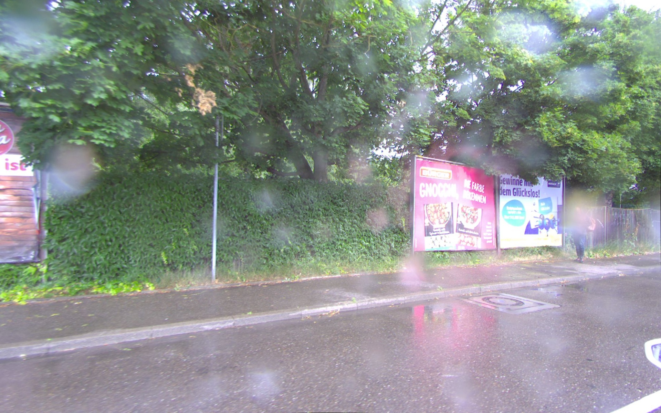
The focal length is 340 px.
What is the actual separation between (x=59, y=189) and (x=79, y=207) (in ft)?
1.35

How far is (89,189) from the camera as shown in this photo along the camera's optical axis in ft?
20.2

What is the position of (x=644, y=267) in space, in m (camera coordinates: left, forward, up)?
(-9.86, 10.74, -1.78)

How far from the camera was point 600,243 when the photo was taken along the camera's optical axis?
44.5 ft

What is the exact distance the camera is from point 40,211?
5.79m

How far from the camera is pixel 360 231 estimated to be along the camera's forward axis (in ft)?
29.3

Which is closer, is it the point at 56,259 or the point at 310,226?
the point at 56,259

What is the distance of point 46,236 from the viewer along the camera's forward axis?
19.3 ft

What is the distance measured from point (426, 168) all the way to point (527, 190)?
5018mm

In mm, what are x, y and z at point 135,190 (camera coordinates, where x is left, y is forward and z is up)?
(3806, 6537, 340)

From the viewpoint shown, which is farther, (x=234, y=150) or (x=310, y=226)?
(x=310, y=226)

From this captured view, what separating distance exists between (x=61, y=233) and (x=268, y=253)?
12.5ft

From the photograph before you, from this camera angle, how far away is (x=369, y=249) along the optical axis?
903cm

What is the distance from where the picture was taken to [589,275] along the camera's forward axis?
914cm

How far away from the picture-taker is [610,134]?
1088cm

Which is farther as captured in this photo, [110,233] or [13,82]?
[110,233]

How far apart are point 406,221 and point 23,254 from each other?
8.52 meters

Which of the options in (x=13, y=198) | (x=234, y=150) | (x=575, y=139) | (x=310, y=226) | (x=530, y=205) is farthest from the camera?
(x=530, y=205)

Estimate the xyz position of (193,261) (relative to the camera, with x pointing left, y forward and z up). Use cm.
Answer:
(290, 706, -105)

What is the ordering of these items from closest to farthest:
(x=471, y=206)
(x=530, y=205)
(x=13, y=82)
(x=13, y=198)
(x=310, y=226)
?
(x=13, y=82) < (x=13, y=198) < (x=310, y=226) < (x=471, y=206) < (x=530, y=205)

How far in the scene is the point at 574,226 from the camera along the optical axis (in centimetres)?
1168

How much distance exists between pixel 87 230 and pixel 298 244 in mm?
4175

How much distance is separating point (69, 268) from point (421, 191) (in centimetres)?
834
